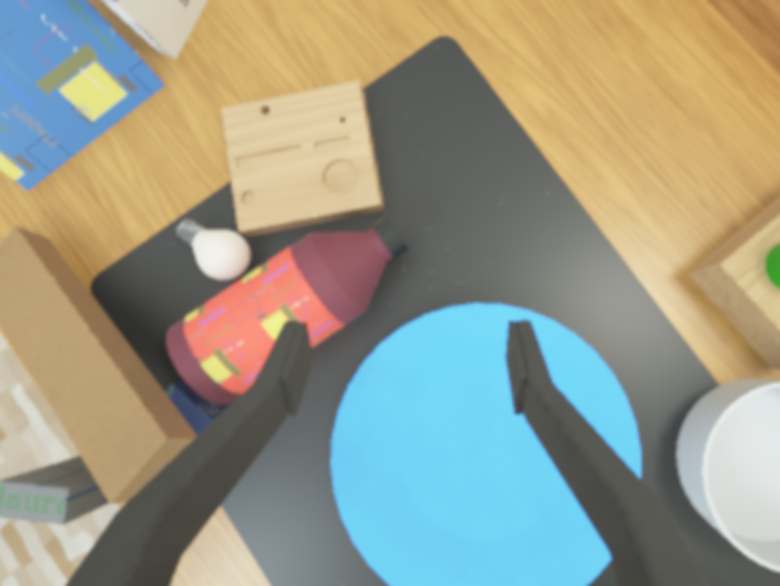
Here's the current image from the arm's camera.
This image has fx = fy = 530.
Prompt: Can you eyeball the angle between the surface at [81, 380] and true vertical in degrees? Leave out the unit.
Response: 72

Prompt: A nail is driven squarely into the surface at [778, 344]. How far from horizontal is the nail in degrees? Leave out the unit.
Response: 1

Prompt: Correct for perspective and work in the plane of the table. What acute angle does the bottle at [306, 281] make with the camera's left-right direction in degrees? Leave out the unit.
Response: 34

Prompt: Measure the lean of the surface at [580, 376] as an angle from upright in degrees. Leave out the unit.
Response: 67

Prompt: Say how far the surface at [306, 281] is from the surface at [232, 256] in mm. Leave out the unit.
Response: 82

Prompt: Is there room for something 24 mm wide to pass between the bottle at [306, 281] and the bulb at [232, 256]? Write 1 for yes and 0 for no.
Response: 0

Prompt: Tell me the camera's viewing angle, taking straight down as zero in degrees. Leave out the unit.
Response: 10

